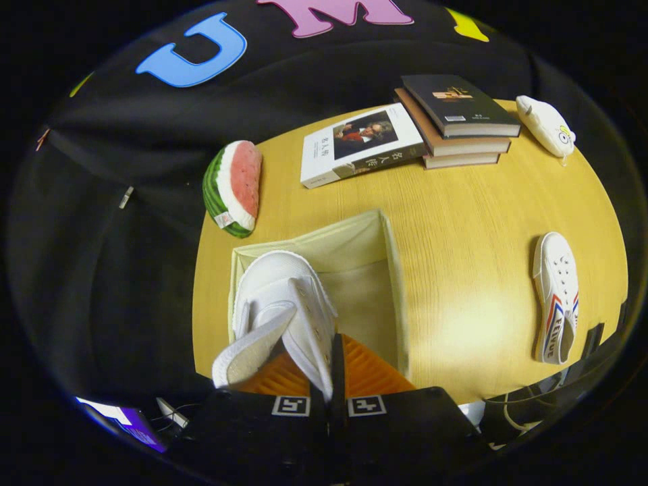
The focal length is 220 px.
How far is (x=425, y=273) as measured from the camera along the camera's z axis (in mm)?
327

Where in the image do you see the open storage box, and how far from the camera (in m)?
[358,270], 0.365 m

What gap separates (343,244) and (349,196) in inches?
8.11

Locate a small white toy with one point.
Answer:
[545, 125]

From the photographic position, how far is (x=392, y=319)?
0.313 meters

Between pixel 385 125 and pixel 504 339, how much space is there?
0.500 meters

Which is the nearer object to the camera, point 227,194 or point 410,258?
point 410,258

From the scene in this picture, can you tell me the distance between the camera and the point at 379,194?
410 millimetres

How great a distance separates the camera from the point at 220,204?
0.450m

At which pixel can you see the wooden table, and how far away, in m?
(466, 223), 0.322 m

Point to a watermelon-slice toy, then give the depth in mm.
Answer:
(232,189), 444 mm

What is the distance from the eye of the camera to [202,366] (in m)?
0.512

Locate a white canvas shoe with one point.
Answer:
(287, 304)

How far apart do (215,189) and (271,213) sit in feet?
0.495

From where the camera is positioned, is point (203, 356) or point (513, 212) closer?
point (513, 212)

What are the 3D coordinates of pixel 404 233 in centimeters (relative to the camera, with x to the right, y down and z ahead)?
(13.9, -2.0, 36.5)

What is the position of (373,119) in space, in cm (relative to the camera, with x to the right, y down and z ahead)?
(10.4, -30.8, 40.2)

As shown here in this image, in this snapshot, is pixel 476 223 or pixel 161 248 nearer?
pixel 476 223

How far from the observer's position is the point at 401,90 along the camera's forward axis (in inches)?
15.02

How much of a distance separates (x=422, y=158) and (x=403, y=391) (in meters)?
0.456

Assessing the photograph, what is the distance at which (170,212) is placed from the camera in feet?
2.801

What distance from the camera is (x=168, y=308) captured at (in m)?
0.754
